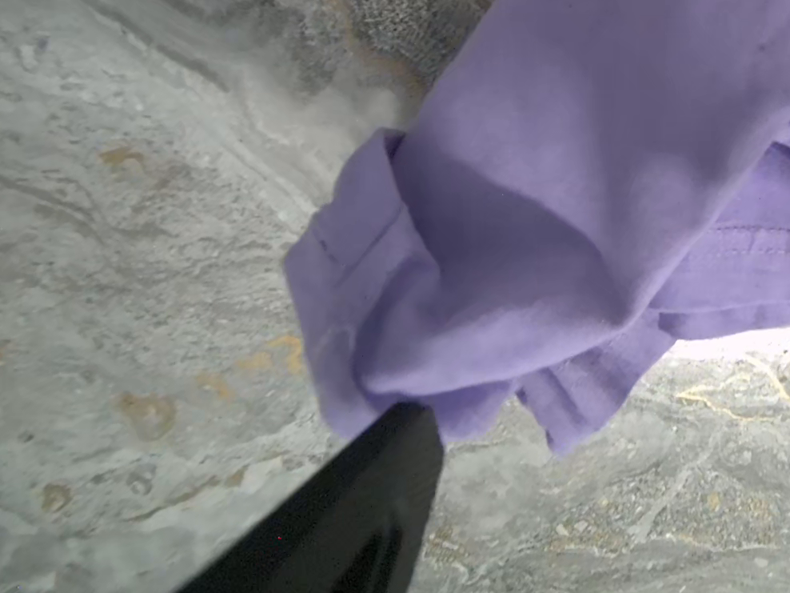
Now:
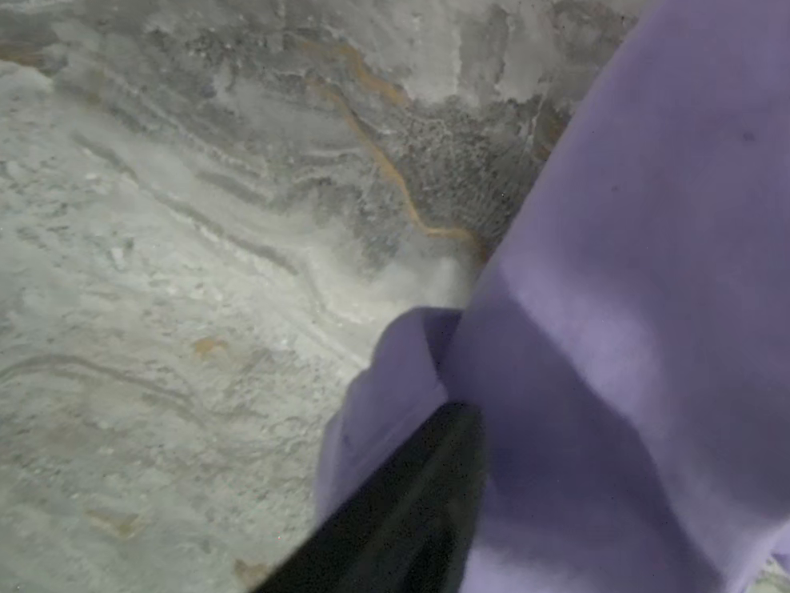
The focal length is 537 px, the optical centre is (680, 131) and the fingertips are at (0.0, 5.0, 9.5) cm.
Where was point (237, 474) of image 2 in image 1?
[136, 297]
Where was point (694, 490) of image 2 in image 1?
[618, 232]
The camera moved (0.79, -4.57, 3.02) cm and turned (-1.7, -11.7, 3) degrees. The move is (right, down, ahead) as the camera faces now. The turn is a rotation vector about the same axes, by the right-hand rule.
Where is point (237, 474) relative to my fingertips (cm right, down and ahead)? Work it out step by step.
Match in image 1: (136, 297)
Lens distortion: small
Corrected for the turn = (136, 297) rotated by (1.7, 11.7, -3) degrees = (332, 277)
Disparity in y = 277 − 474 = -197 px
Pixels from centre = 277 − 131 = 146 px
Depth = (focal length × move down − pixels from centre × move ahead) ÷ disparity = (537 × (-4.57) − 146 × 3.02) ÷ (-197) = (-2454.09 − 440.92) ÷ (-197) = -2895.01 ÷ (-197) = 14.7 cm
Right of the camera ≈ -12.1 cm
Down from the camera ≈ 8.8 cm
Offset = (right, down, depth) − fingertips = (-12.1, 8.8, 14.7) − (0.0, 5.0, 9.5) = (-12.1, 3.8, 5.2) cm
Between the fingers? no
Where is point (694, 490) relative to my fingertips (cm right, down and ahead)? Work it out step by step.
Match in image 1: (618, 232)
Lens distortion: small
Corrected for the turn = (618, 232) rotated by (1.7, 11.7, -3) degrees = (733, 216)
Disparity in y = 216 − 490 = -274 px
Pixels from centre = 216 − 131 = 85 px
Depth = (focal length × move down − pixels from centre × move ahead) ÷ disparity = (537 × (-4.57) − 85 × 3.02) ÷ (-274) = (-2454.09 − 256.7) ÷ (-274) = -2710.79 ÷ (-274) = 9.9 cm
Right of the camera ≈ 0.3 cm
Down from the camera ≈ 6.2 cm
Offset = (right, down, depth) − fingertips = (0.3, 6.2, 9.9) − (0.0, 5.0, 9.5) = (0.3, 1.2, 0.4) cm
Between the fingers? maybe
